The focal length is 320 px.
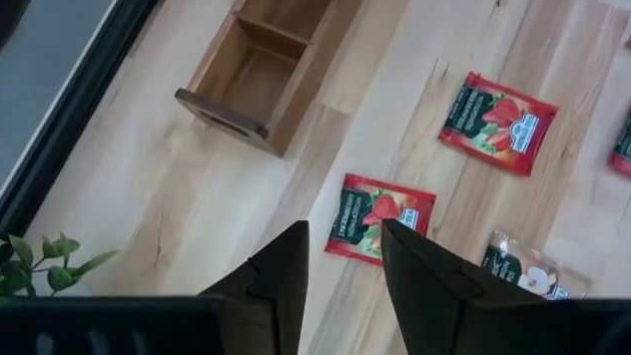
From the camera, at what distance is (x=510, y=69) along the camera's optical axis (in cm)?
27.1

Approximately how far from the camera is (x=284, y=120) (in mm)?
240

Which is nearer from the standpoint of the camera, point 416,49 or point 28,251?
point 28,251

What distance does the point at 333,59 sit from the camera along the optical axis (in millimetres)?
289

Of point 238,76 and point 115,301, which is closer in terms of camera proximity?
point 115,301

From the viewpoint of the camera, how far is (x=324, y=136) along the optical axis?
0.277 m

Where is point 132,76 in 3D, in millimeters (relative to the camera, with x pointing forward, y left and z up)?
(308, 174, 96)

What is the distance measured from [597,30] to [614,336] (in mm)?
342

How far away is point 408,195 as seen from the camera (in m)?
0.258

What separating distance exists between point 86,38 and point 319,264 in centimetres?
32.4

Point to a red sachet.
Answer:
(379, 218)

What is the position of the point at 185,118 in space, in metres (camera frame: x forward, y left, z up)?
(0.294, 0.118, 0.054)

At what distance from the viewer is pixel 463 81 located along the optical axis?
0.273 m

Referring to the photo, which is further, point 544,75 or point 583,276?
point 544,75

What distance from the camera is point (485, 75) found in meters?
0.272

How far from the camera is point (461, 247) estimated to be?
0.819 ft

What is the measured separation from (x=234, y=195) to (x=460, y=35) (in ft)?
0.792

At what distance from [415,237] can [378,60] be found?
0.761ft
